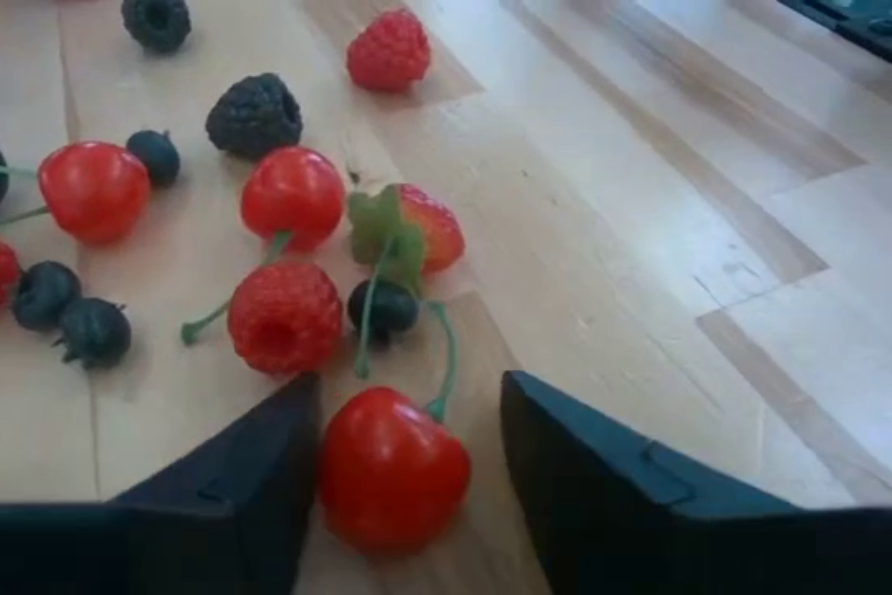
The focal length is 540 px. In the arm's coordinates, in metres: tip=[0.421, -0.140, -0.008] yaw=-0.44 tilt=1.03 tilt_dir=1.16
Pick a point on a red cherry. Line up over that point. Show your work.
Red cherry: pixel (334, 471)
Where the gripper would land: (419, 402)
Gap right in the image ~ -0.015 m
Gap up in the image ~ -0.022 m
Image right, in the arm's axes = (cos(yaw), sin(yaw)) = (cos(-0.44), sin(-0.44)) = (0.905, -0.426)
Image up, in the arm's axes = (-sin(yaw), cos(yaw)) = (0.426, 0.905)
Move = gap right * image right + gap up * image up = -0.015 * (0.905, -0.426) + (-0.022) * (0.426, 0.905) = (-0.023, -0.014) m
Goal = tip + move = (0.421, -0.140) + (-0.023, -0.014) = (0.398, -0.154) m
Distance to move = sqrt((-0.023)**2 + (-0.014)**2) = 0.027 m
Lined up already (within 0.02 m)? 0.027 >= 0.02, so no
